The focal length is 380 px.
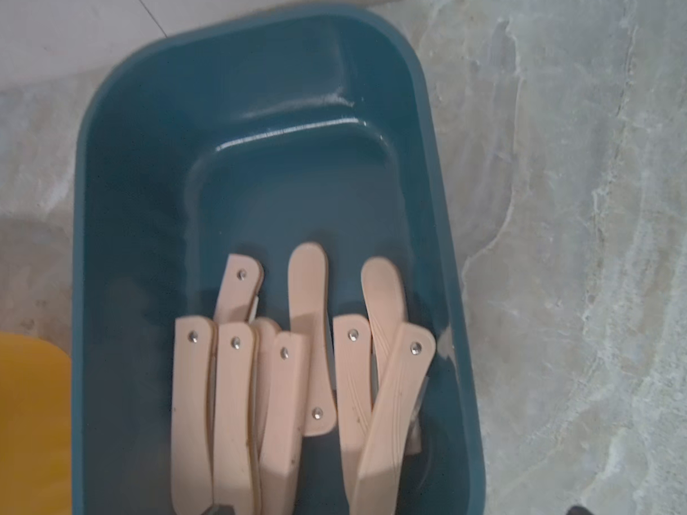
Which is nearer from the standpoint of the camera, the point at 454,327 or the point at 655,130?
the point at 454,327

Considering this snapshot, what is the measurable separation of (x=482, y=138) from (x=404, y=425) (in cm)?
16.3

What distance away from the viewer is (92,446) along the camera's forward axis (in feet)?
0.559

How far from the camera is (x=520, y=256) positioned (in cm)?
20.7

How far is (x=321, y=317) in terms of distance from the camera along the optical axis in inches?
8.27

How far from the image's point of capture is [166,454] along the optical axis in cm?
20.5

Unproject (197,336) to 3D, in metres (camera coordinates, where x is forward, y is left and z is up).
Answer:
(0.216, 0.078, -0.042)

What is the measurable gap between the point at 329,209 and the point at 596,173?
0.158 m

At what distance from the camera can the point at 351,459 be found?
18.9cm

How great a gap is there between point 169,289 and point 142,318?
2.6cm

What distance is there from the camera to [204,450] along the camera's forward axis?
199 mm

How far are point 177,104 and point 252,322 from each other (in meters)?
0.116

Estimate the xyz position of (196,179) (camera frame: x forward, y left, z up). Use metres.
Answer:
(0.258, 0.089, 0.043)

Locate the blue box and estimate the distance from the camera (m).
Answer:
(279,124), 0.247 m

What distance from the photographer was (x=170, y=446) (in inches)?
7.99

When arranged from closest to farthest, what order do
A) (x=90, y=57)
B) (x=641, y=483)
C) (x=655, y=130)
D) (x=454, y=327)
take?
(x=454, y=327) → (x=641, y=483) → (x=655, y=130) → (x=90, y=57)

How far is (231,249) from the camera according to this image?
9.66 inches

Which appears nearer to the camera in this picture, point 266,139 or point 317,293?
point 317,293
